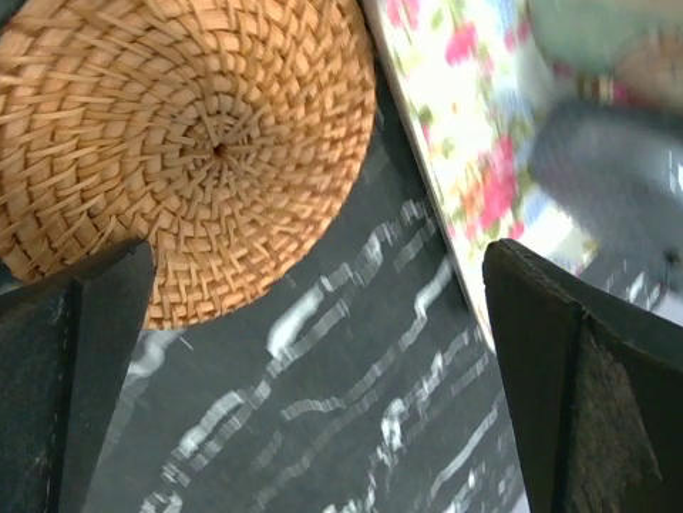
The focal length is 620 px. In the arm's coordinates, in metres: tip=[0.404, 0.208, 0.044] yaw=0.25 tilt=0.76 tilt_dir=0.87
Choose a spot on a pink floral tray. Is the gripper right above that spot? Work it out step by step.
Pink floral tray: pixel (477, 86)
Going straight down, the gripper lands at: (253, 208)
Error right in the picture ≈ 0.095 m
Error up in the picture ≈ 0.015 m
Picture right, in the arm's axes = (cos(yaw), sin(yaw)) = (cos(0.25), sin(0.25)) = (0.969, 0.247)
Picture up, in the arm's axes = (-sin(yaw), cos(yaw)) = (-0.247, 0.969)
Move = error right × picture right + error up × picture up = 0.095 × (0.969, 0.247) + 0.015 × (-0.247, 0.969) = (0.088, 0.038) m
New position = tip + move = (0.404, 0.208) + (0.088, 0.038) = (0.492, 0.246) m
Length of the move = √(0.088² + 0.038²) = 0.096 m
Lined up (within 0.02 m)? 0.096 ≥ 0.02, so no
